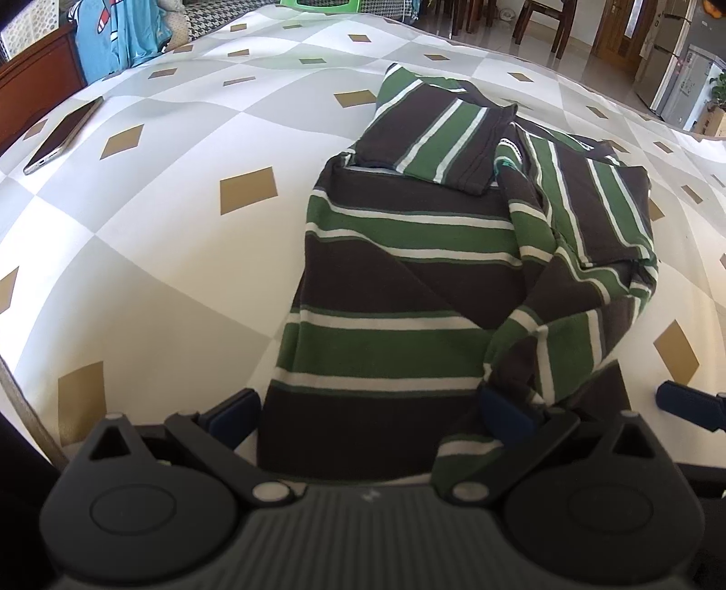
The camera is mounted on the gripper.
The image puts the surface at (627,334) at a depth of 0.178 m.
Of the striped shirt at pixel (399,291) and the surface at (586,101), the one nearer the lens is the striped shirt at pixel (399,291).
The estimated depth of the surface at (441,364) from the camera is 0.159 m.
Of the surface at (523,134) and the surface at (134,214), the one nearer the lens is the surface at (134,214).
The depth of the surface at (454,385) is 0.154 m.
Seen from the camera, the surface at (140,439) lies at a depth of 0.071 m.
